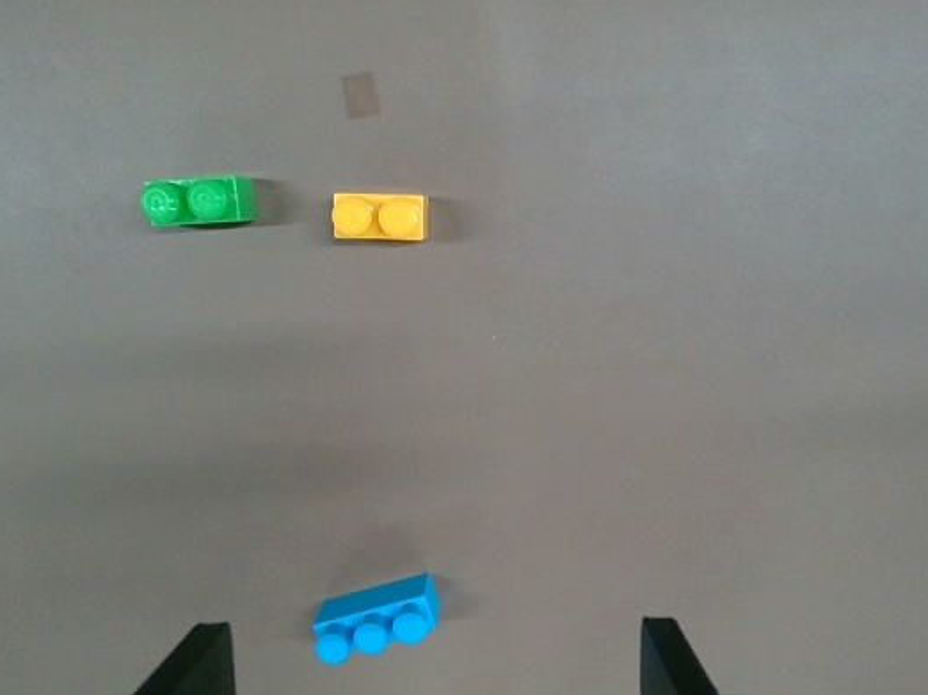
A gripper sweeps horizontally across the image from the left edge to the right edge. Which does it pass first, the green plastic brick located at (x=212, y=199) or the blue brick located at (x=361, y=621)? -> the green plastic brick
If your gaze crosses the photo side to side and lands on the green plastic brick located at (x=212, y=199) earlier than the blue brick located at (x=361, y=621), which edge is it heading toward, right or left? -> right
